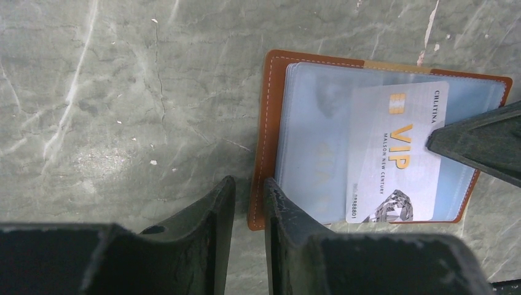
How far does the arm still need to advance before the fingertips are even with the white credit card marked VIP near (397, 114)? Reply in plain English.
Projected onto the approach axis, the distance from the fingertips to the white credit card marked VIP comes to 3.2 cm.
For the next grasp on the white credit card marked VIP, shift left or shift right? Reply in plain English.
The white credit card marked VIP is positioned to the gripper's right.
